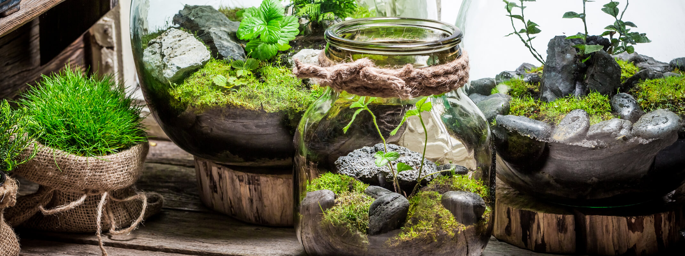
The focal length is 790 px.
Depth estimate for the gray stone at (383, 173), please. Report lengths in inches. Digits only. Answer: 19.8
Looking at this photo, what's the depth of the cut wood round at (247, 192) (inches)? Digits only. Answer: 24.7
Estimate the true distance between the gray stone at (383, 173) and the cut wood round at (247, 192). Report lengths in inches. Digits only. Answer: 6.4
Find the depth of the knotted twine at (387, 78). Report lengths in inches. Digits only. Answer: 18.4
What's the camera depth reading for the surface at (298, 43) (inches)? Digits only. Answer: 22.7
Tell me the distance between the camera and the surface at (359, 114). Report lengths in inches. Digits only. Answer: 20.0
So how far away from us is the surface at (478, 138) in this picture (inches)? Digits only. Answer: 20.4
